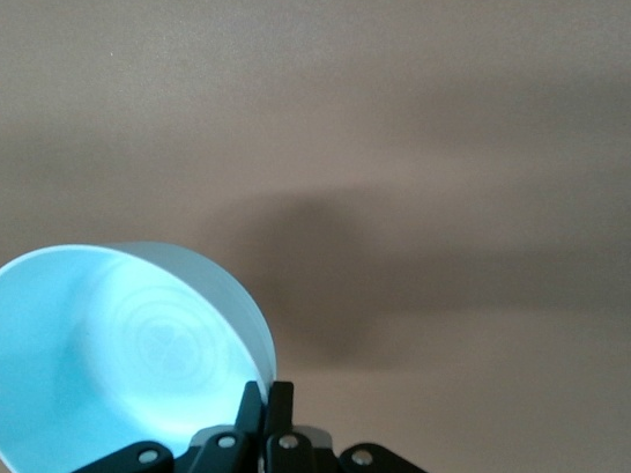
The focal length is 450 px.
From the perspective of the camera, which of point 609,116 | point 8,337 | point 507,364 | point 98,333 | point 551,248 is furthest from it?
point 507,364

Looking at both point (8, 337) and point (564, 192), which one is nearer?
point (8, 337)

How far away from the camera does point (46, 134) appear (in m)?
0.266

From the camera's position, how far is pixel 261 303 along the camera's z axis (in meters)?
0.277

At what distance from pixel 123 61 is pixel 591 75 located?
240 millimetres

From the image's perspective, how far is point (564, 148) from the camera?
0.746ft

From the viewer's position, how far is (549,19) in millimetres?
211

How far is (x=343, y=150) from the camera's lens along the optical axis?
0.242 metres

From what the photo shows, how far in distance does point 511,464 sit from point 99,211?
0.310 m

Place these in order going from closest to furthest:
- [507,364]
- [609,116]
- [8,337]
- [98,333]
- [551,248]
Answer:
1. [8,337]
2. [98,333]
3. [609,116]
4. [551,248]
5. [507,364]

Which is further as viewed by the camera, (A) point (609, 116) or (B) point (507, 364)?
(B) point (507, 364)

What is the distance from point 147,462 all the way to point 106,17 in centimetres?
23.1

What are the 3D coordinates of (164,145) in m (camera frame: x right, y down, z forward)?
(-0.087, -0.053, 0.256)

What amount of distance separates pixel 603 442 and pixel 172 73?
334mm

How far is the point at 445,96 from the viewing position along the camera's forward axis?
227mm

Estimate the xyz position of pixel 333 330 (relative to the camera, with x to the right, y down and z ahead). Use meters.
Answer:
(0.011, 0.058, 0.275)

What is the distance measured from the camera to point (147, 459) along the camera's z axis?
4.15 inches

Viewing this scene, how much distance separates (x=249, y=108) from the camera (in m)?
0.243

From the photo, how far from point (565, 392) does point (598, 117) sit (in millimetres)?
159

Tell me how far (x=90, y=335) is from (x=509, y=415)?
245mm

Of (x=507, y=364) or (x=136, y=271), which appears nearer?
(x=136, y=271)

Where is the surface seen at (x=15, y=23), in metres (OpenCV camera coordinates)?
(-0.169, -0.120, 0.247)

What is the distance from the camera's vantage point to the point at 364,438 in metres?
0.299
